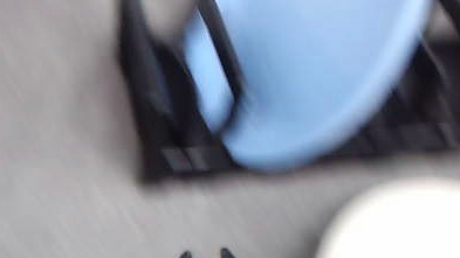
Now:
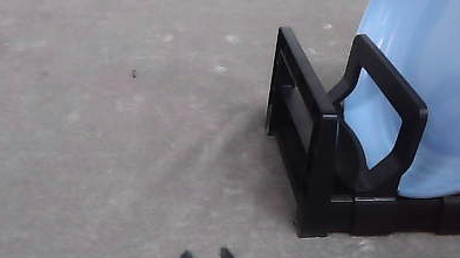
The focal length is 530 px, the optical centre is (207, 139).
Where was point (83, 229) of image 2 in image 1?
out of view
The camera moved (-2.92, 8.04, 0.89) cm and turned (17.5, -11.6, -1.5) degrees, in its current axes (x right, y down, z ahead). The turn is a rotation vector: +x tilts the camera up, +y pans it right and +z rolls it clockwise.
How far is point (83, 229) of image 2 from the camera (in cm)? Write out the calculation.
In image 1: out of view, so can't triangulate
Estimated depth ≈ 29.8 cm
